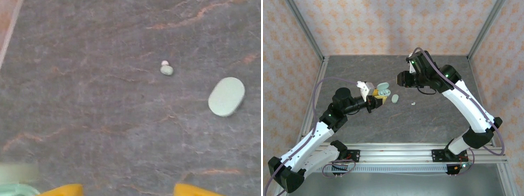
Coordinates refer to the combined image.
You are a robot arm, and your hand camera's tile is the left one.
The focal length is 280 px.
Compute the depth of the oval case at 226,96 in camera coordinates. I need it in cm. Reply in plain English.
The distance between the lens and the oval case at 226,96 is 40 centimetres.
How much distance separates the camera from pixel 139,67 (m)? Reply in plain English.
The z-distance from the camera to pixel 139,67 is 0.49 metres.
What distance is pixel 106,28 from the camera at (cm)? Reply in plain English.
In this image, the depth of pixel 106,28 is roughly 54 centimetres.
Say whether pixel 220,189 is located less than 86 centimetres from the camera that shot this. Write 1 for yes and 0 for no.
1
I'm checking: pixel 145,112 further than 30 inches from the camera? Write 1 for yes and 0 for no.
0
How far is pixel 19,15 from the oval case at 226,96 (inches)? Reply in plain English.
Pixel 19,15 and the oval case at 226,96 are 21 inches apart.
